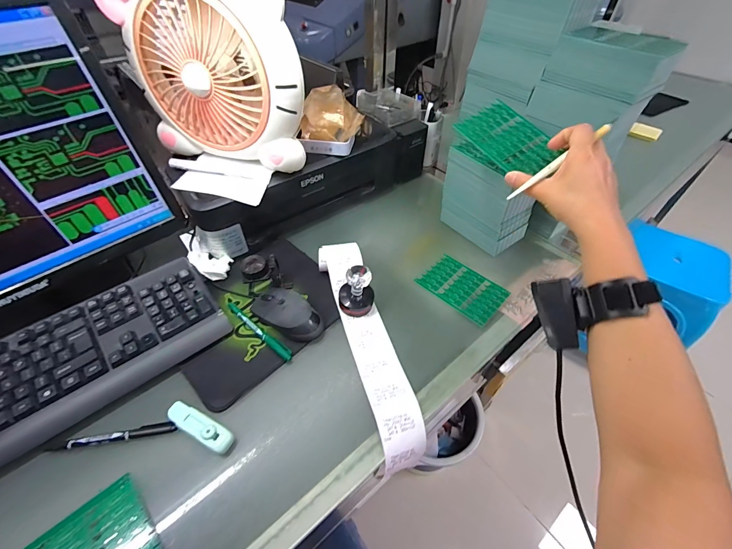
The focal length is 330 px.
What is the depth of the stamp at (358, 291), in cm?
48.0
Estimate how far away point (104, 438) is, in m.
0.370
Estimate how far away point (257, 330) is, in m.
0.470
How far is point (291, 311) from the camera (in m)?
0.457
